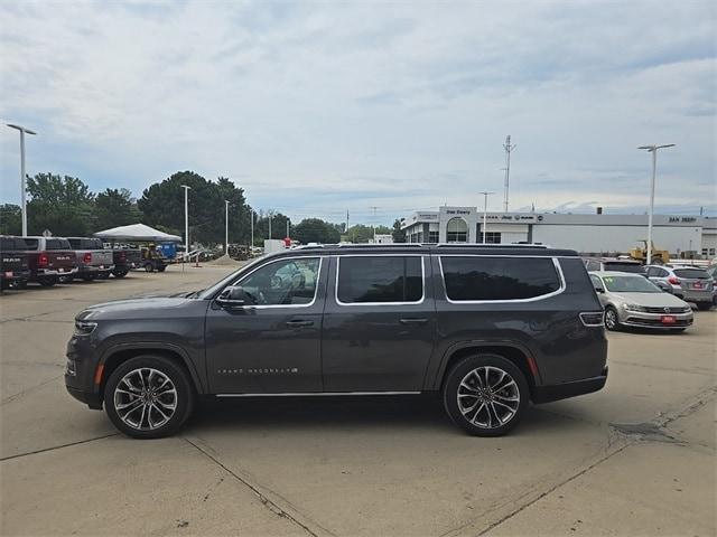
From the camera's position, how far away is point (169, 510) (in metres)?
3.68

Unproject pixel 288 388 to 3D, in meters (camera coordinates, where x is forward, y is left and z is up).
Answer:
(5.04, 0.65, -1.12)

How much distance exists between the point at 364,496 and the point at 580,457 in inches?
80.2

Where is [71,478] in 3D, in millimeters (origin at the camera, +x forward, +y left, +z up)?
(4207, 2224, -1626)

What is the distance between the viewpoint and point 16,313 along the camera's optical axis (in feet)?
45.2

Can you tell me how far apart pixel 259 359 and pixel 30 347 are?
6.74m

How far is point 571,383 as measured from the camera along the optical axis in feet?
17.1

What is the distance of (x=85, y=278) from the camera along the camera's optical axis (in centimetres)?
2578

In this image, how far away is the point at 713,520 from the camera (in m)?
3.63

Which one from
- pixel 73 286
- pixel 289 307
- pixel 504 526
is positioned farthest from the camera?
pixel 73 286

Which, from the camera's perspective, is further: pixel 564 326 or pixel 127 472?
pixel 564 326

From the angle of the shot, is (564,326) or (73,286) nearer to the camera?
(564,326)

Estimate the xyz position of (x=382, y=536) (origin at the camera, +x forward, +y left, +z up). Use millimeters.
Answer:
(3371, -149, -1664)

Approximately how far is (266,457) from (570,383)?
2925 mm

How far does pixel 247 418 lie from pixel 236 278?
1.50m

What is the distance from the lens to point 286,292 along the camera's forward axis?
17.0ft

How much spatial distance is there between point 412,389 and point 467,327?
2.57 feet

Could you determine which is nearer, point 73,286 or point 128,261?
point 73,286

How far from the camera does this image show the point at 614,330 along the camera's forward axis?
1268 centimetres

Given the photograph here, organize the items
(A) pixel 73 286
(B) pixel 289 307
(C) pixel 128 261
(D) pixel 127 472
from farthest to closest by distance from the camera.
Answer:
(C) pixel 128 261 > (A) pixel 73 286 > (B) pixel 289 307 > (D) pixel 127 472

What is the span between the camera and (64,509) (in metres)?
3.71

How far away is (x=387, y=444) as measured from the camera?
16.0 feet

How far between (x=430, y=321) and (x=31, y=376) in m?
5.81
